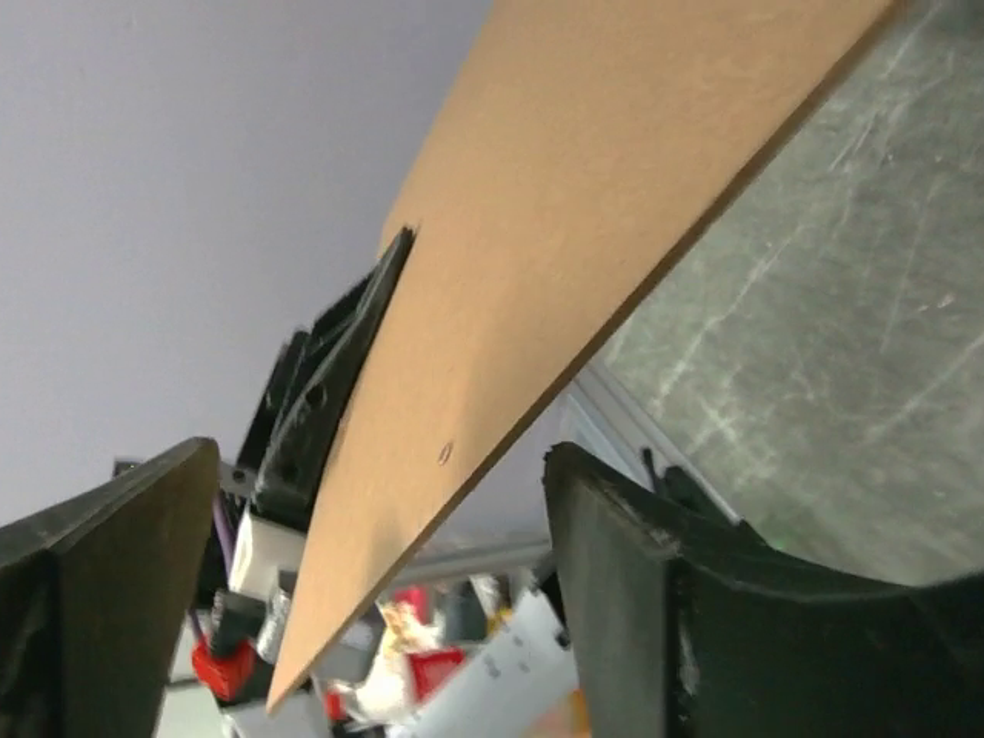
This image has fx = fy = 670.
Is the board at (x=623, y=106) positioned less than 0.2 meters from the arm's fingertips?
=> yes
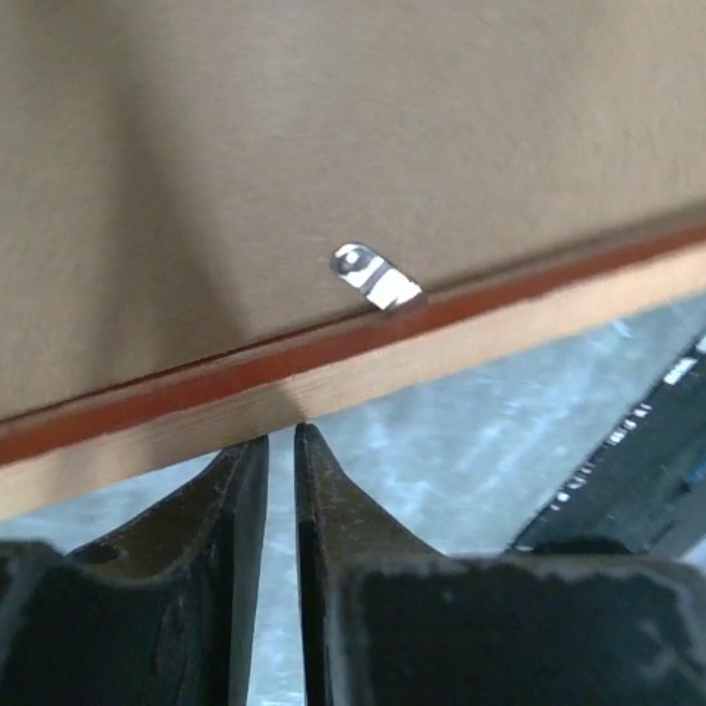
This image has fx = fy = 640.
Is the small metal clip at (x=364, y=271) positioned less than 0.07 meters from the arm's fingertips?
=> yes
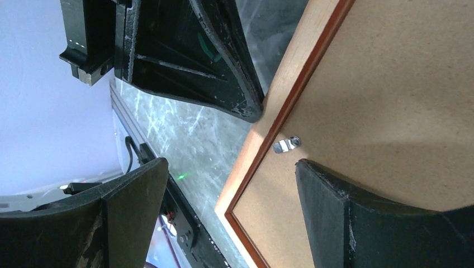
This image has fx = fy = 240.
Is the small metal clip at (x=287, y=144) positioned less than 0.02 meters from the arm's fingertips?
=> no
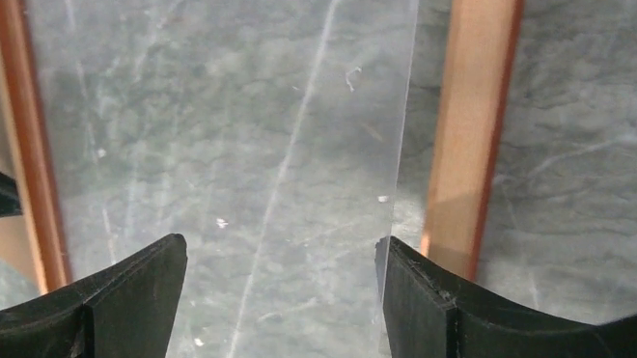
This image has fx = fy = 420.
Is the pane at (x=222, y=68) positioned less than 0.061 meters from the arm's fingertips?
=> no
